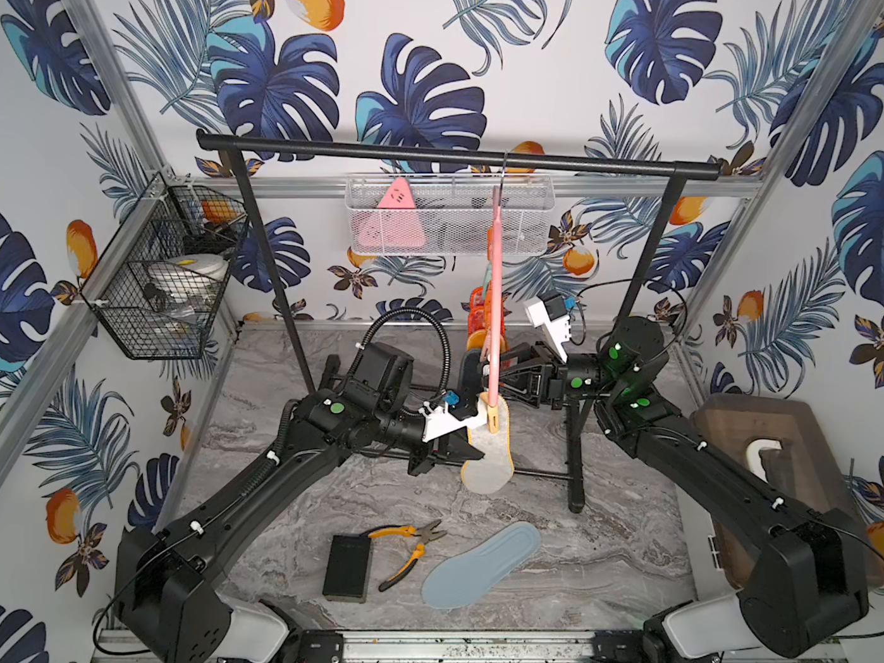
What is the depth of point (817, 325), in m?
0.827
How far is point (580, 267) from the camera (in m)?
1.141
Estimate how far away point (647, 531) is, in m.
0.901
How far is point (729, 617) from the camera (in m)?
0.533
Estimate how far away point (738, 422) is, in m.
0.864
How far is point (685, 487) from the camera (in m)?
0.545
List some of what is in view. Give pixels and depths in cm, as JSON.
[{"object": "pink triangle item", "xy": [394, 224], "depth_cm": 88.9}, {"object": "aluminium base rail", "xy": [435, 662], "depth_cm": 77.1}, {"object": "small black box", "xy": [347, 563], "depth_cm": 82.6}, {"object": "yellow handled pliers", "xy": [427, 533], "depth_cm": 88.4}, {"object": "brown plastic toolbox", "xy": [786, 443], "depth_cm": 81.9}]
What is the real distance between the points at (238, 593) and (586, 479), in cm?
69.1
